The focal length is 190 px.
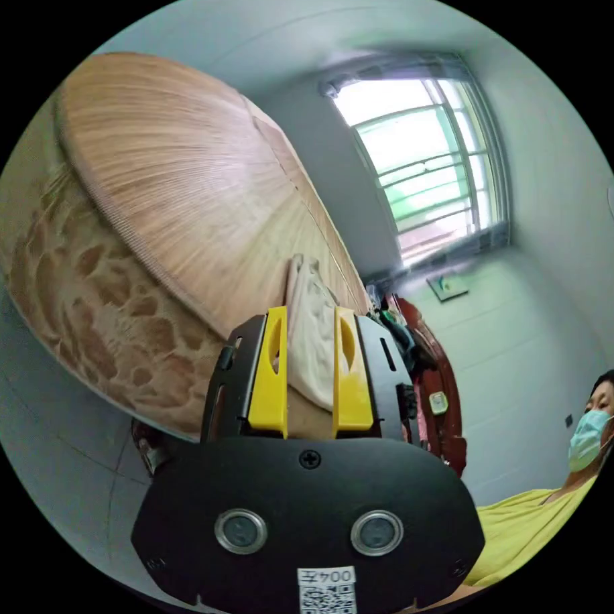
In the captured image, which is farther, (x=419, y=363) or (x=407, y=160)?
(x=407, y=160)

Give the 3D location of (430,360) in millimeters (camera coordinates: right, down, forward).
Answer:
(1035, 441, 1354)

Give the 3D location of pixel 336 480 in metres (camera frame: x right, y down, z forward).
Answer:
(0.008, 0.048, 0.039)

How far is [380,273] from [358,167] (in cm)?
172.7

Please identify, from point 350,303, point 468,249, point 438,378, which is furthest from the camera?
point 468,249

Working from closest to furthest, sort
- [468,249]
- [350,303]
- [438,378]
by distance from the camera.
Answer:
[350,303] < [438,378] < [468,249]

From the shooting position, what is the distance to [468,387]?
1.540m

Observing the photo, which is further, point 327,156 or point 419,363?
point 327,156

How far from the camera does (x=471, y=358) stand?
1.704 meters

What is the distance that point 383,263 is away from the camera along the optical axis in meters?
2.961

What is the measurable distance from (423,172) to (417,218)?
75.3 centimetres

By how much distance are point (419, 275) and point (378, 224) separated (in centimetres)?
119.4

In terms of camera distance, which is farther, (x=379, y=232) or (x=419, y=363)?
(x=379, y=232)

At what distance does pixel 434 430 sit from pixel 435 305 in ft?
6.007

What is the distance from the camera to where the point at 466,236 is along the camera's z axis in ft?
7.869

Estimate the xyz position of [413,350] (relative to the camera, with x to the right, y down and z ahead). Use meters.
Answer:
(0.861, 0.350, 1.366)

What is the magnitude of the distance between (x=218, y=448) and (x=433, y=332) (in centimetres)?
285.1

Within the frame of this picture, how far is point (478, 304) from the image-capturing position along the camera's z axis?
6.693ft

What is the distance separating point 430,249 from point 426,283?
638 mm

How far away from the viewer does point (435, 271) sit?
2823 mm

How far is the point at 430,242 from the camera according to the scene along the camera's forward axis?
2.815 metres

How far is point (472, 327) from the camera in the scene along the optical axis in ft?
6.335

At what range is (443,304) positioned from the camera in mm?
2418
